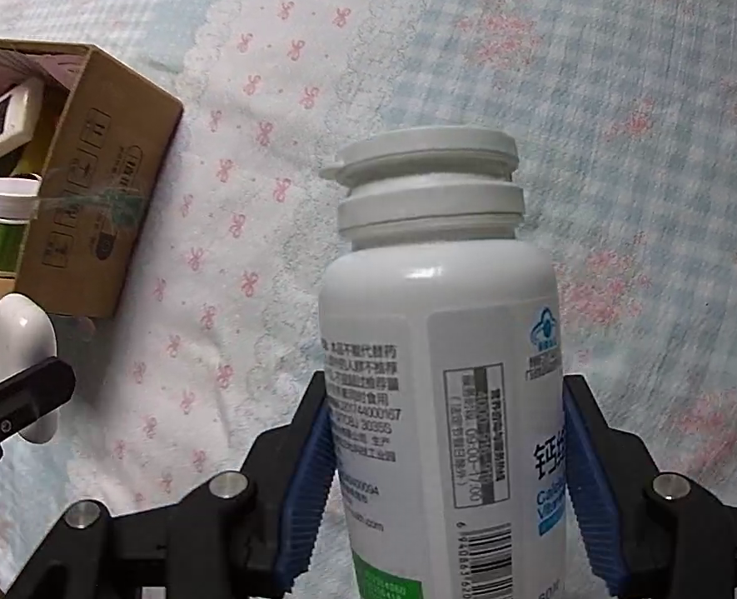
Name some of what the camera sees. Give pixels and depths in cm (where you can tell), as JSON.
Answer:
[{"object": "earbud case", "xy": [23, 348]}, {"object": "white pill bottle", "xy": [440, 379], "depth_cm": 8.8}]

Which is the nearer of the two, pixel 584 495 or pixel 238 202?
pixel 584 495

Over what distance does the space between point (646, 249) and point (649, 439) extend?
0.098 metres

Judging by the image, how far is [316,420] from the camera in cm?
10.6

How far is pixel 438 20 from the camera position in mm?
285

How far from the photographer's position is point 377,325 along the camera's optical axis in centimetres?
9.2

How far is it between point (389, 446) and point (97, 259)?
0.298 metres

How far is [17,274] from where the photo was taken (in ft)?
0.845

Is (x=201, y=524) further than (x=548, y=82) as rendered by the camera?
No

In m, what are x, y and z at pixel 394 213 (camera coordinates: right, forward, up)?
(0.005, 0.095, 0.016)

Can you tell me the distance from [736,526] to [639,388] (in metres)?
0.178

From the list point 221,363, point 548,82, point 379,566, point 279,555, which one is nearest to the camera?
point 279,555

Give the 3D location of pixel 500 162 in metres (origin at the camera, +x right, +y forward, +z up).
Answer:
(0.027, 0.100, 0.028)

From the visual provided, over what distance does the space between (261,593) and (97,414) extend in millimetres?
353

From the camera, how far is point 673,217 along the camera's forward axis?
22.8cm

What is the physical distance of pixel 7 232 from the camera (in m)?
0.287

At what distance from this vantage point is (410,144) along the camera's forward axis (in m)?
0.095

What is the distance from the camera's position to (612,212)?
0.241 meters
